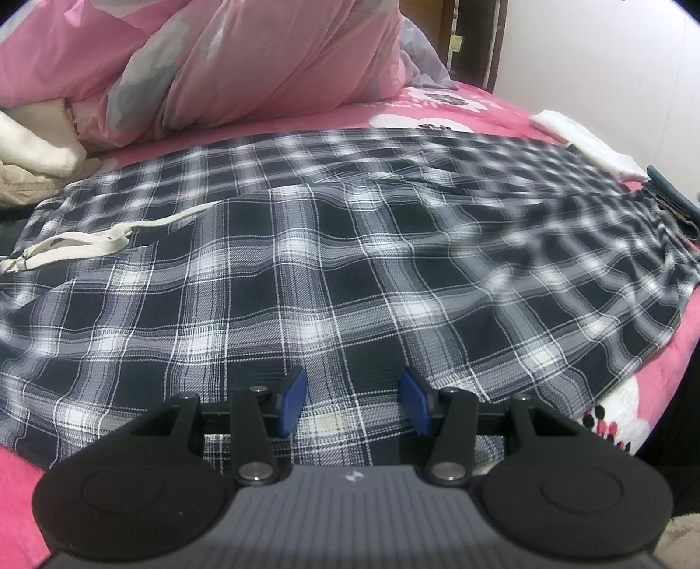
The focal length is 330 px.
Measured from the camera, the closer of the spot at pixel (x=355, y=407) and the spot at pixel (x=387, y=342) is the spot at pixel (x=355, y=407).
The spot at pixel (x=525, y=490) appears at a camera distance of 4.9 centimeters.
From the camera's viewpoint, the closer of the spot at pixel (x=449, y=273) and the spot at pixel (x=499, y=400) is the spot at pixel (x=499, y=400).
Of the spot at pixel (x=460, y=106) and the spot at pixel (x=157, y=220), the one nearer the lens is the spot at pixel (x=157, y=220).
